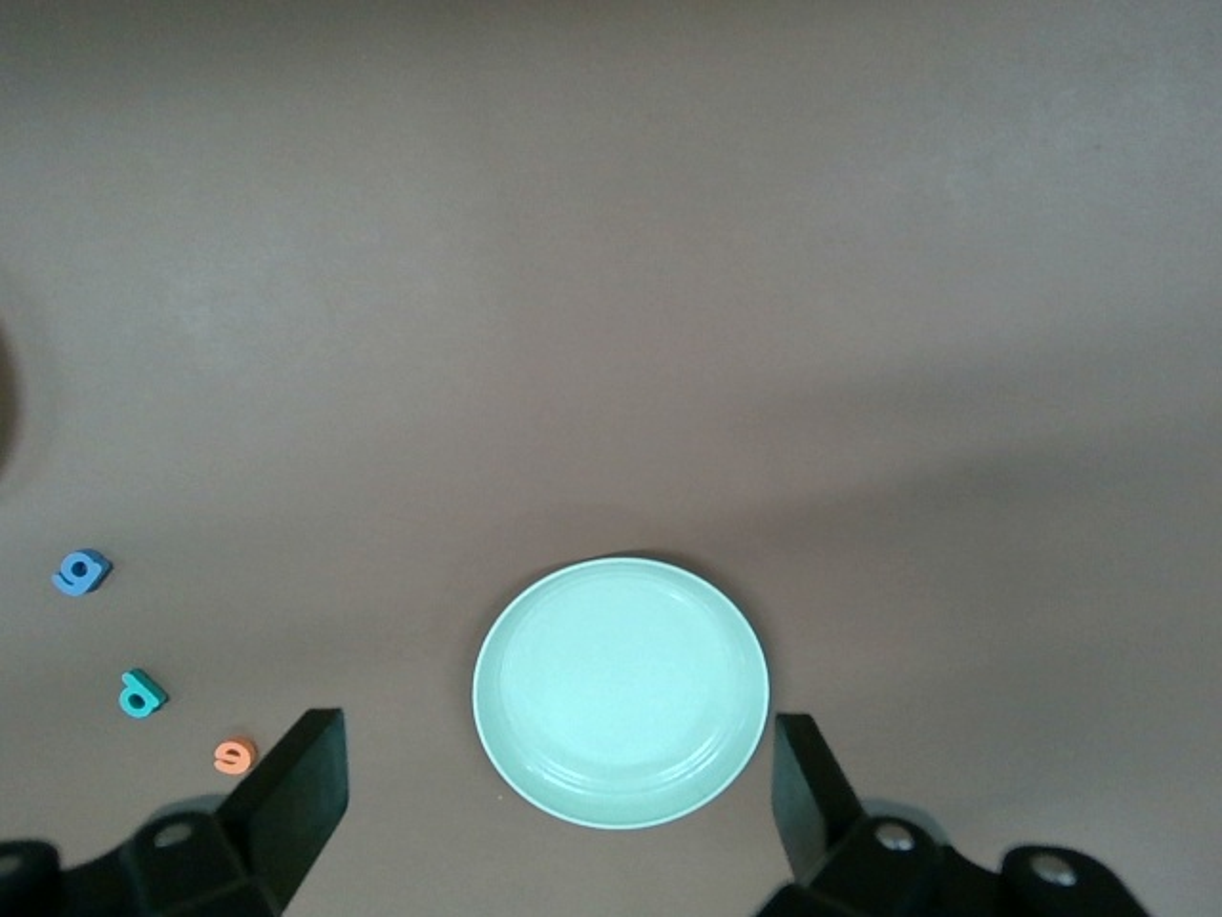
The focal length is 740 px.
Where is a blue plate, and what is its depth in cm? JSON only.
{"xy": [621, 692], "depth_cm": 51.7}
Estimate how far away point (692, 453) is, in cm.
48.6
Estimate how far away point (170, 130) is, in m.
0.447
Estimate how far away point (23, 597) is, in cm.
50.4
